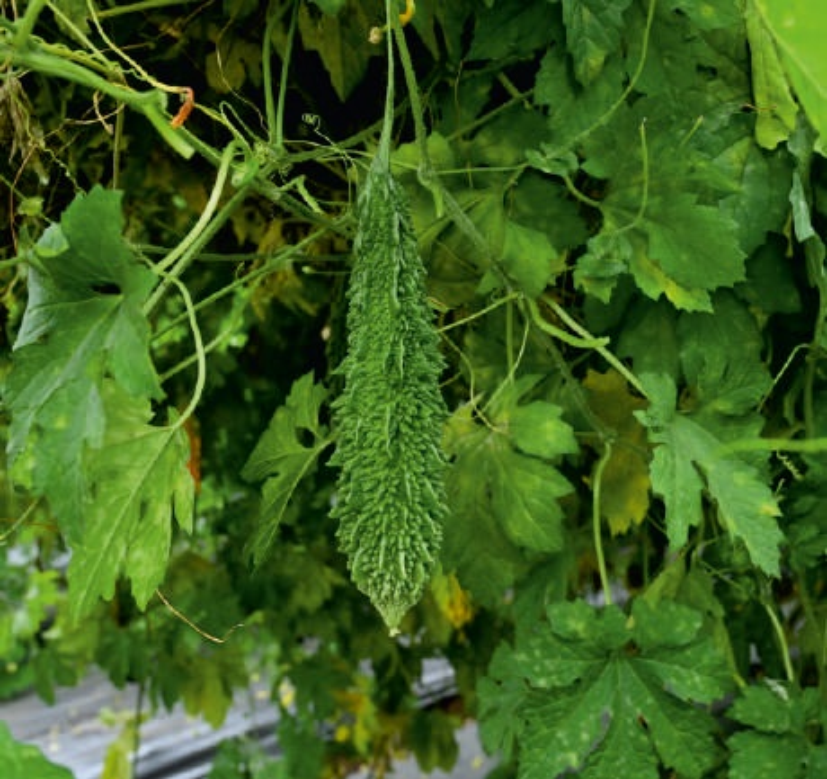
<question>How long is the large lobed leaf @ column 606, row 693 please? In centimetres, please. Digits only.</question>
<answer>13.2</answer>
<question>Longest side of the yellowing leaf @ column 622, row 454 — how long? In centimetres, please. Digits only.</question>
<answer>9.2</answer>
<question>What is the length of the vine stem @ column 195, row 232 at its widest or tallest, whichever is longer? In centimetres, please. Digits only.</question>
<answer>9.1</answer>
